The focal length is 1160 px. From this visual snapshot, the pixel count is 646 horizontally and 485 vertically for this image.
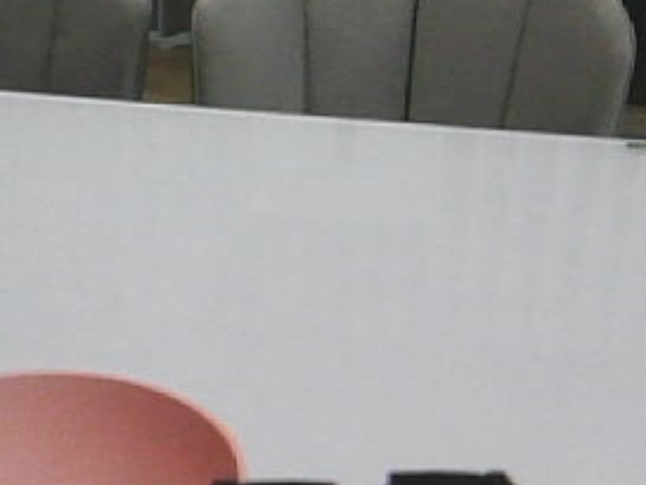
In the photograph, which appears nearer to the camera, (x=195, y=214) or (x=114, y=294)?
(x=114, y=294)

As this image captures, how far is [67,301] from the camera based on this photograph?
60.1 cm

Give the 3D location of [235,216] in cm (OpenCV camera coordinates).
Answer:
(-5.4, -1.6, 72.1)

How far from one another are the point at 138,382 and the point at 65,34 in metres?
0.979

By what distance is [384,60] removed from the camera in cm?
132.2

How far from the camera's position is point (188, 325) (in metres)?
0.583

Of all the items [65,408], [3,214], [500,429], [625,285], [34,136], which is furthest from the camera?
[34,136]

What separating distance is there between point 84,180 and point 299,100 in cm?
56.7

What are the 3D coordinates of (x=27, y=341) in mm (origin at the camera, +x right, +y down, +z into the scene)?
(-141, 48, 559)

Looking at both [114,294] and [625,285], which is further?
[625,285]

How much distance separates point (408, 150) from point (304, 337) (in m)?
0.307

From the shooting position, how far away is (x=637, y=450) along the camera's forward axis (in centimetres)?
50.1

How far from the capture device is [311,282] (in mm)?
638

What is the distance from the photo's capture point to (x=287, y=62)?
128.5cm

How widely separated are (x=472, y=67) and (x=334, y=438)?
2.840ft

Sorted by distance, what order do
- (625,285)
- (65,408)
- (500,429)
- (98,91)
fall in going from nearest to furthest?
(65,408)
(500,429)
(625,285)
(98,91)

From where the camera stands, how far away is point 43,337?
565 millimetres

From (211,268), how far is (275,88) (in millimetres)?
657

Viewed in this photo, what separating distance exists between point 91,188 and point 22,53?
0.668m

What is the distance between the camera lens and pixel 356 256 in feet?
2.214

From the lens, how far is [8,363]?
54.2cm

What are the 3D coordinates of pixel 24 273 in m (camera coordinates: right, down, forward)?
(-0.161, 0.017, 0.631)

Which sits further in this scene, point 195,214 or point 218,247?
point 195,214
